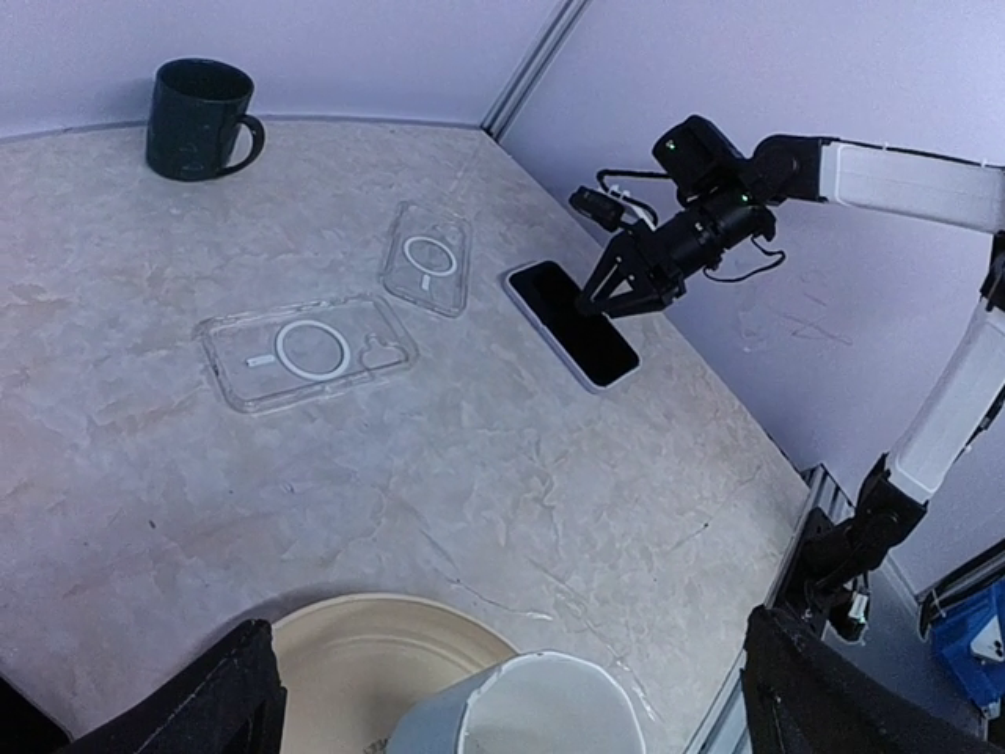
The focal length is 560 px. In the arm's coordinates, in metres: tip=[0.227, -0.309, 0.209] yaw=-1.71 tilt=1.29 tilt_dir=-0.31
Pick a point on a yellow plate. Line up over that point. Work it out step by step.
Yellow plate: at (361, 655)
Spot straight below the gripper: (306, 740)
Gap right in the image ≈ 0.022 m
Gap up in the image ≈ 0.051 m
Image right, in the arm's axes = (cos(yaw), sin(yaw)) = (cos(-1.71), sin(-1.71)) = (-0.139, -0.990)
Image up, in the arm's axes = (-sin(yaw), cos(yaw)) = (0.990, -0.139)
Move = gap right * image right + gap up * image up = 0.022 * (-0.139, -0.990) + 0.051 * (0.990, -0.139) = (0.047, -0.029) m
New position = tip + move = (0.227, -0.309) + (0.047, -0.029) = (0.274, -0.338) m
Distance to move = sqrt(0.047^2 + (-0.029)^2) = 0.055 m
Lined up to begin with (within 0.02 m)? 0.055 >= 0.02, so no
